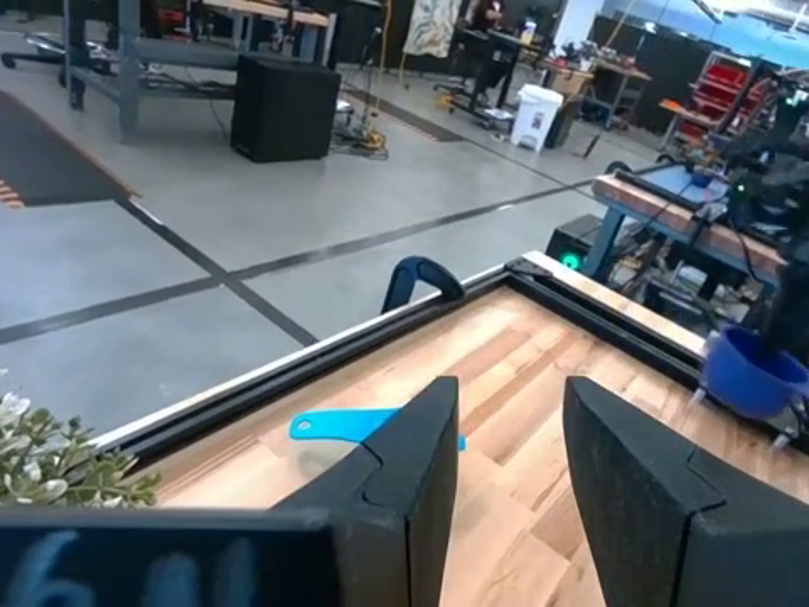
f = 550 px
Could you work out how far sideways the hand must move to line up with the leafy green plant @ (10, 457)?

0.136 m to the left

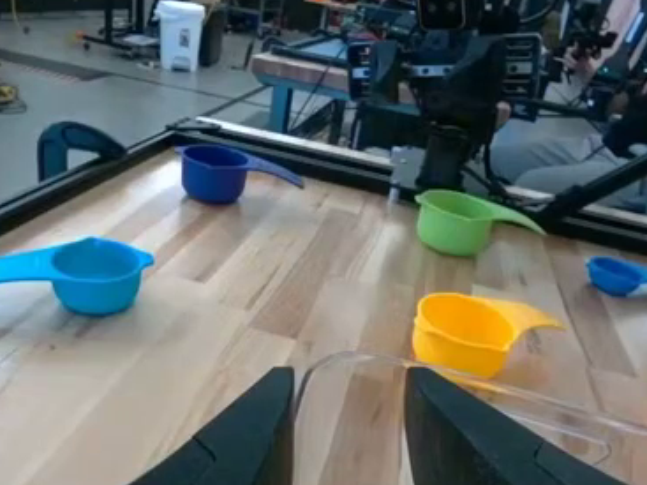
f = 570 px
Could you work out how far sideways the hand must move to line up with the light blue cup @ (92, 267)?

0.170 m to the left

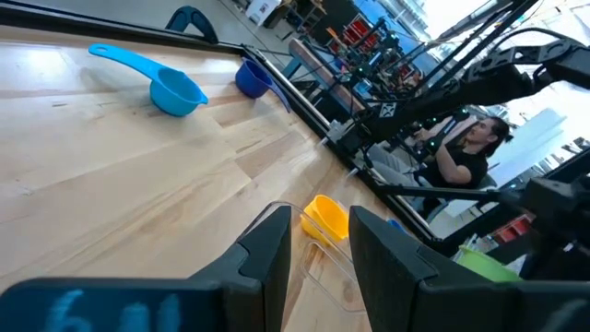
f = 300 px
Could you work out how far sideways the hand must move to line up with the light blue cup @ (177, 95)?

0.157 m to the left

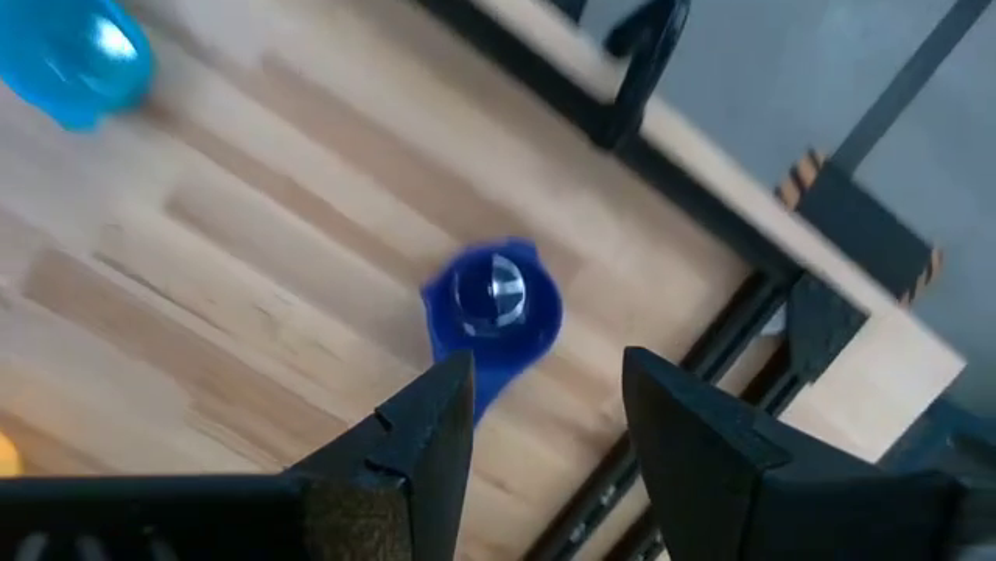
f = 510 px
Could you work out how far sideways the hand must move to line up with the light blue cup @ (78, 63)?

0.232 m to the left

